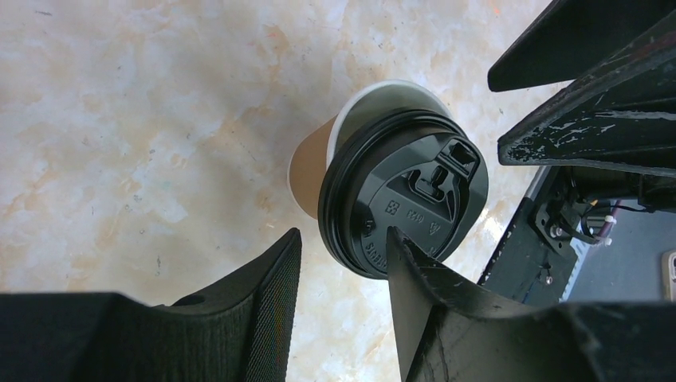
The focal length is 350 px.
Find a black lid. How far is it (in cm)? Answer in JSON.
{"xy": [404, 182], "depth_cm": 15.0}
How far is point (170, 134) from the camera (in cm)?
20.5
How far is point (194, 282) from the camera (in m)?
0.209
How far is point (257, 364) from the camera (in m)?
0.072
